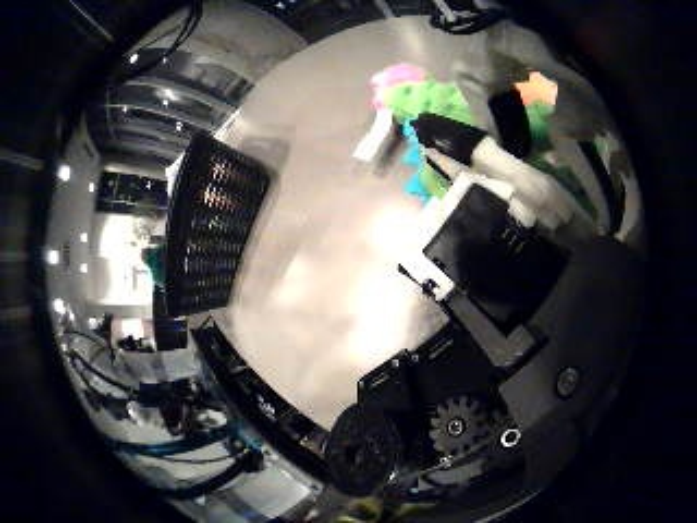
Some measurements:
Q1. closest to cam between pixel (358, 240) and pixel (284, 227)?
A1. It looks like pixel (358, 240) is nearer.

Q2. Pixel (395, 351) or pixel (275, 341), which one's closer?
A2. Pixel (395, 351), it seems.

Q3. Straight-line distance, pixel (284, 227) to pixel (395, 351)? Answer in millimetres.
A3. Somewhere around 206 mm.

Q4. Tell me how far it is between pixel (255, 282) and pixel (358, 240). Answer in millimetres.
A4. I get 198 mm.

